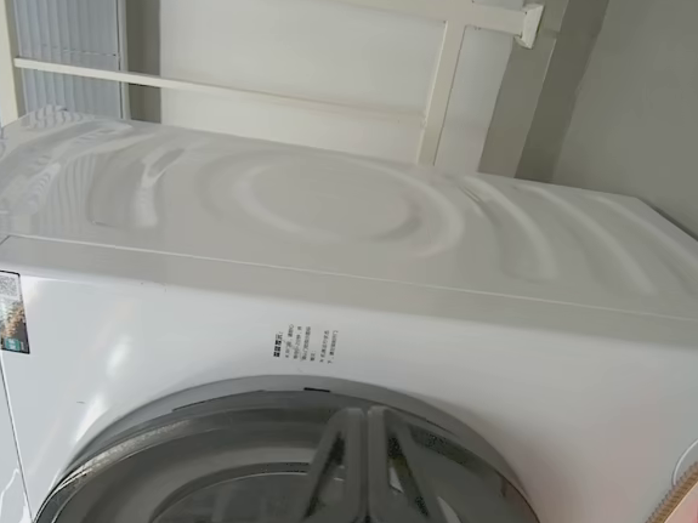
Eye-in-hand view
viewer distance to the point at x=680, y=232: 77.5 cm
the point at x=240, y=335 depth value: 45.2 cm
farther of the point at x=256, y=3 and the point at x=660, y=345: the point at x=256, y=3
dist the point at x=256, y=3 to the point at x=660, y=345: 106.8 cm
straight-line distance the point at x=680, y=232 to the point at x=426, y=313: 48.1 cm
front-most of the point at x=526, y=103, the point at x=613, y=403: the point at x=613, y=403
